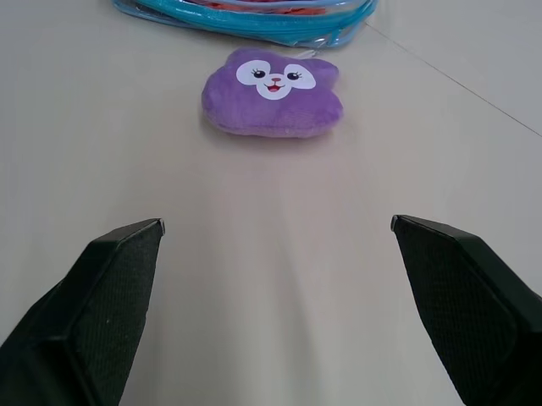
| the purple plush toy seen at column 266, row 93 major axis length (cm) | 9.7 |
